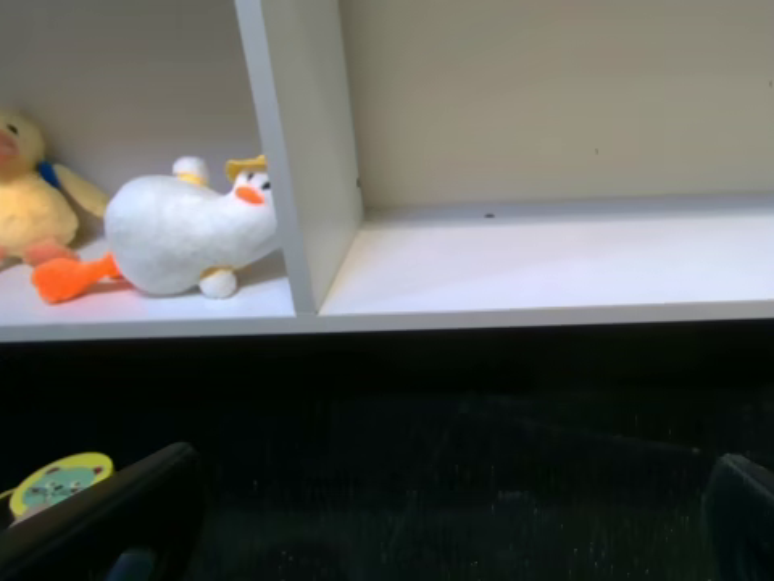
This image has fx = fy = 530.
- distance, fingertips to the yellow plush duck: 43.4 cm
